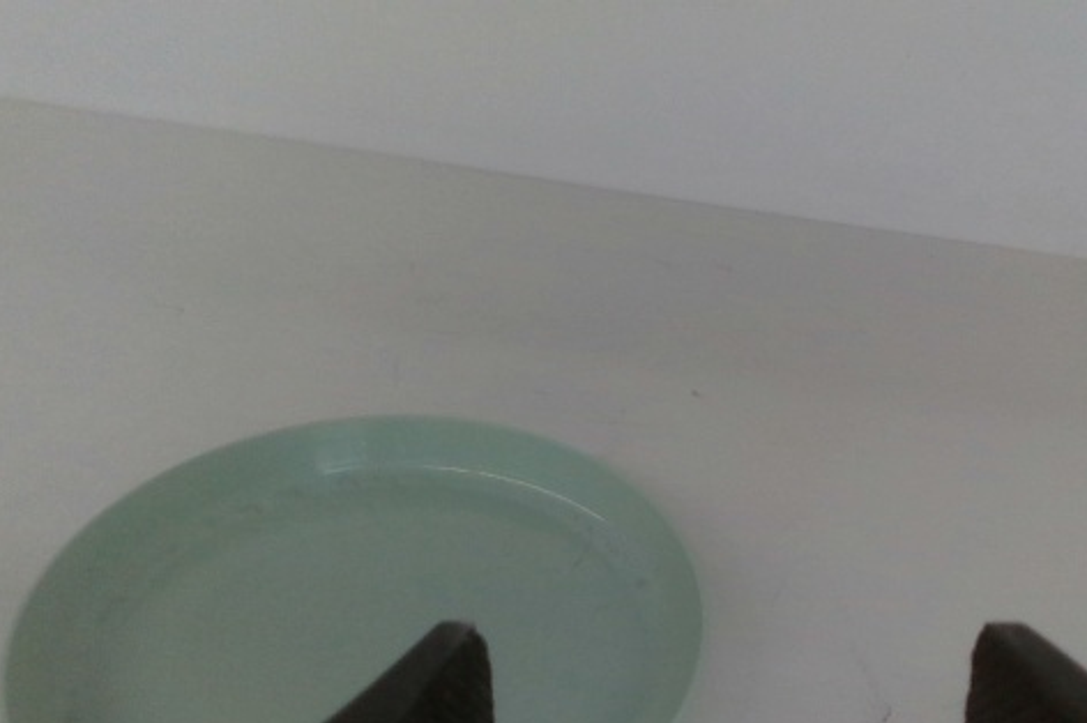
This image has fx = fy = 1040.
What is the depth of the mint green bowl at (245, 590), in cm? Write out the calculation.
Physical size ≈ 19.0 cm
Opposite edges: (19, 622), (698, 622)
Apparent size = 698 - 19 = 679 px
Depth = focal length · physical size / apparent size = 1040 · 19.0 / 679 = 29.1 cm
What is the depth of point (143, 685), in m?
0.289
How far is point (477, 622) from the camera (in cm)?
32.1
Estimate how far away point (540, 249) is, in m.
0.551
